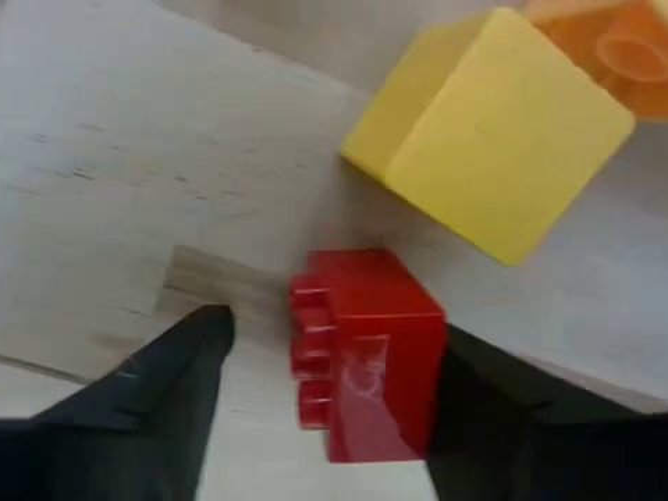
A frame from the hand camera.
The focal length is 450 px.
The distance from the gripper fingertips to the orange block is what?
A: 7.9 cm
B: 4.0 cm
A: 7.9 cm
